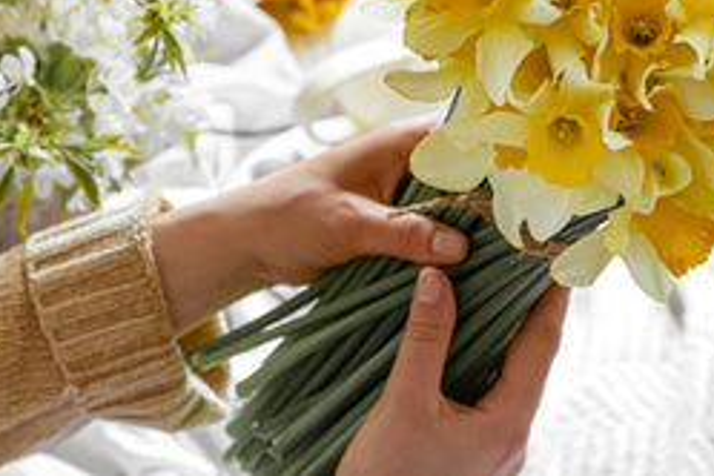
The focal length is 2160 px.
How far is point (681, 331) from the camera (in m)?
1.17
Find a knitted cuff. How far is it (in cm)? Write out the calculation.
Location: (113, 319)
Edges: (67, 222), (167, 428)
Size in pixels = √((167 - 67)² + (428 - 222)²) = 229 px
Actual size ≈ 10.5 cm
Depth = focal length × actual size / size in pixels = 2160 × 10.5 / 229 = 99.0 cm
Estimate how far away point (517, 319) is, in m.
0.94
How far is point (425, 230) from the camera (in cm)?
90.9
